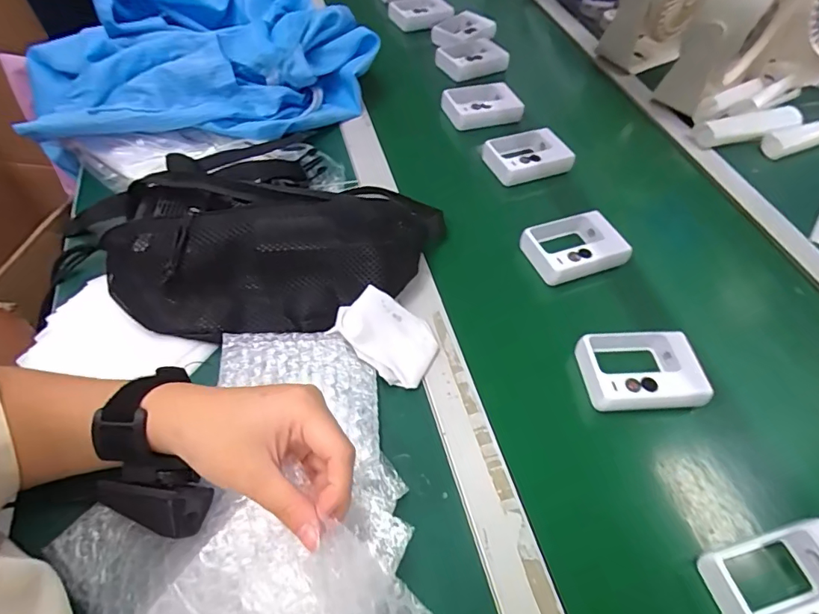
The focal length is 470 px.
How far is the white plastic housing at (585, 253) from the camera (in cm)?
49.8
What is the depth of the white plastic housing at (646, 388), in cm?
41.2
